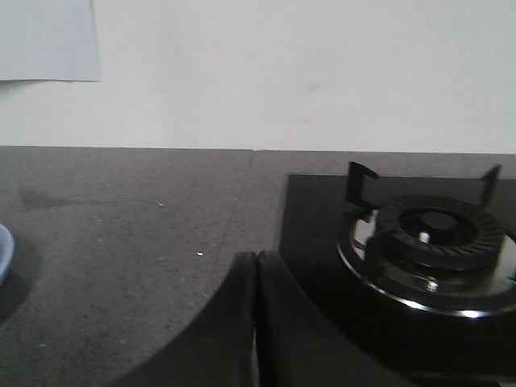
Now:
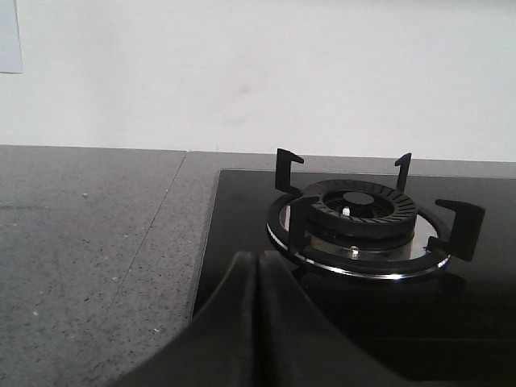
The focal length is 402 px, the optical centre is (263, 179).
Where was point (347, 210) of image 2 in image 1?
[425, 234]
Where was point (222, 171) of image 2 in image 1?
[290, 176]
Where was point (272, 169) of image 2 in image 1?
[342, 175]
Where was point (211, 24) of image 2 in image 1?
[278, 22]
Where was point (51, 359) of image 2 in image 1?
out of view
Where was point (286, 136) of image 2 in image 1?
[356, 133]
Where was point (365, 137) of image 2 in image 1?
[445, 132]
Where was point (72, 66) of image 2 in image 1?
[145, 71]
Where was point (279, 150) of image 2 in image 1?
[351, 163]
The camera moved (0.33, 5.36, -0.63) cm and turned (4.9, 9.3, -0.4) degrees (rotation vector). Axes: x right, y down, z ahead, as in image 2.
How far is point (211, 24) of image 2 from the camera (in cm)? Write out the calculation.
Match in image 1: (278, 22)
Lens distortion: small
With the camera's turn undone = (278, 22) rotated by (-4.9, -9.3, 0.4) degrees = (214, 59)
Parallax in y = 59 - 24 = 35 px
Pixels from centre = 59 - 179 = -120 px
Depth = (focal length * move down - pixels from centre * move ahead) / parallax = (402 * 5.36 - (-120) * (-0.63)) / 35 = (2154.72 - 75.6) / 35 = 2079.12 / 35 = 59.4 cm
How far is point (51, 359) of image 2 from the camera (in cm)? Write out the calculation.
Match in image 1: out of view, so can't triangulate
Depth by eye ≈ 24.0 cm
